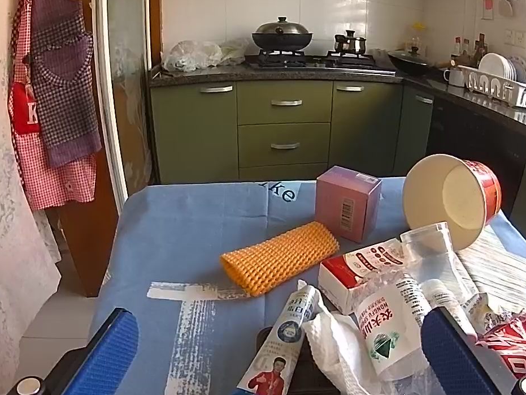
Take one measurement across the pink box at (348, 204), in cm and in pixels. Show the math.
Real span ≈ 8.1 cm
Endpoints: (315, 195), (373, 212)
Span in pixels = sqrt((373 - 315)^2 + (212 - 195)^2) = 60 px
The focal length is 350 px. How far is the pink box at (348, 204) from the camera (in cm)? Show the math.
Depth = focal length * real span / span in pixels = 350 * 8.1 / 60 = 47.2 cm
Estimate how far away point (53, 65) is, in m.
0.793
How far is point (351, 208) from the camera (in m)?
0.442
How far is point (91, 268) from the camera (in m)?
1.200
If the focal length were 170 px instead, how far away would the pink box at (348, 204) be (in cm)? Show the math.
Depth = focal length * real span / span in pixels = 170 * 8.1 / 60 = 22.9 cm
